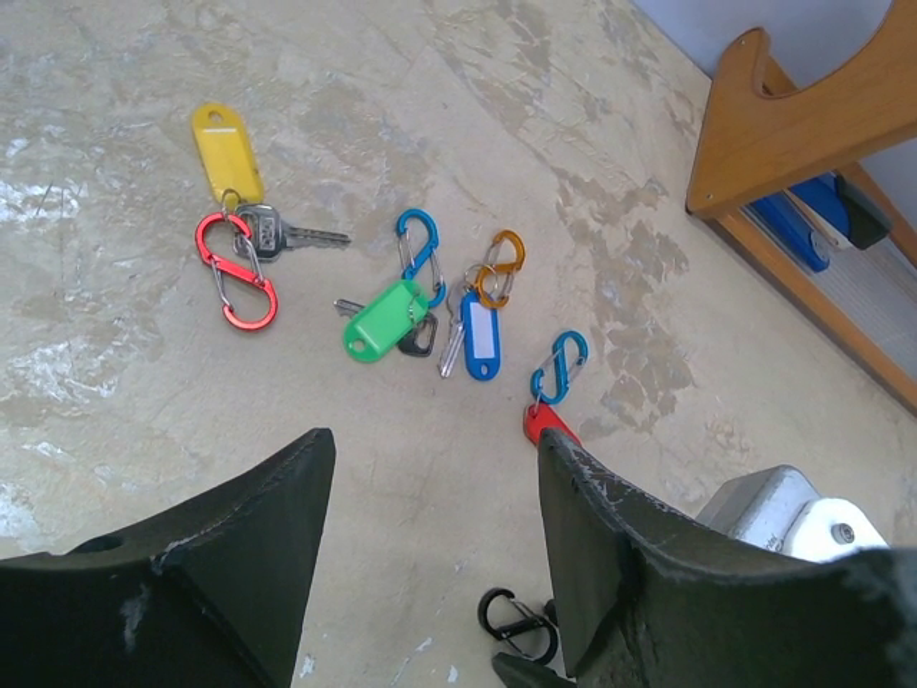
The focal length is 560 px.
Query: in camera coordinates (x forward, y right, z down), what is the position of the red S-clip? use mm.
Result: (232, -96, -33)
